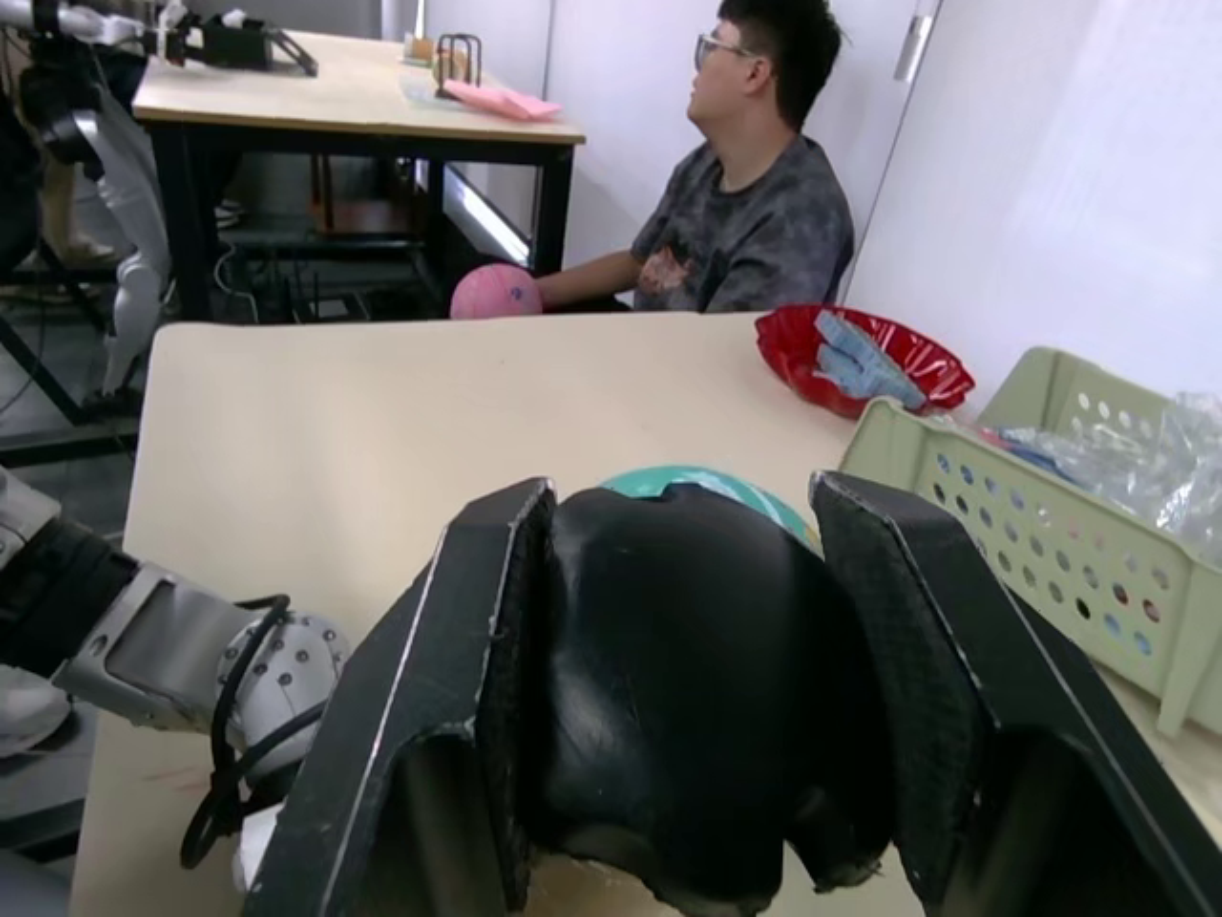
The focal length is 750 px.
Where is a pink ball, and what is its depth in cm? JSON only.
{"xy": [499, 291], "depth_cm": 126.5}
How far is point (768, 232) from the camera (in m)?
1.114
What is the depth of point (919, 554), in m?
0.070
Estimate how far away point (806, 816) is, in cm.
6.8
